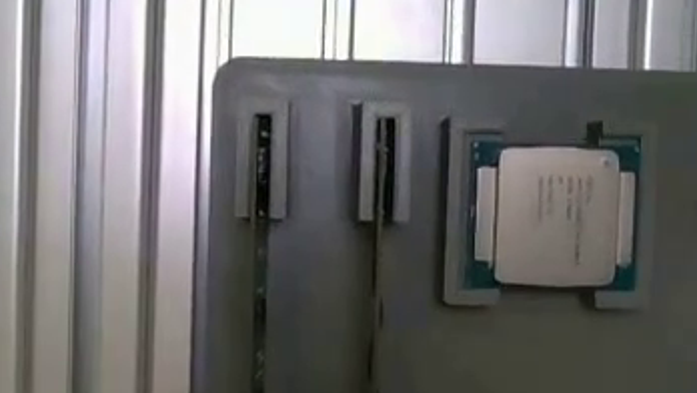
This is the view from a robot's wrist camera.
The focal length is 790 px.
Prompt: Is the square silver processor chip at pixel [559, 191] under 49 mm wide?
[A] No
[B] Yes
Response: B

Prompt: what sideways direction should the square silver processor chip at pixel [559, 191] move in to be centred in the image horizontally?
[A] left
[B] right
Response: A

